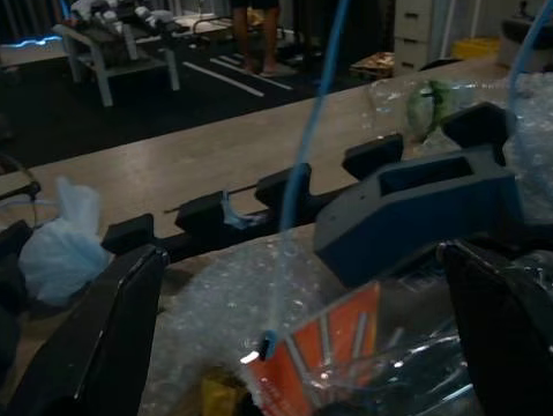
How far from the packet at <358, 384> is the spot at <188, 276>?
177 mm.
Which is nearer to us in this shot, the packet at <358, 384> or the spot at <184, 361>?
The packet at <358, 384>.
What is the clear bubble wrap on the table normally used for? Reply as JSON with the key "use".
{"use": "cushioning and protecting items during packing or shipping"}
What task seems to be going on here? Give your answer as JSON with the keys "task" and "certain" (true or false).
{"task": "possibly handling or sorting packaged items on a cluttered table with a gripper", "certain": false}
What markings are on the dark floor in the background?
Pale straight lines
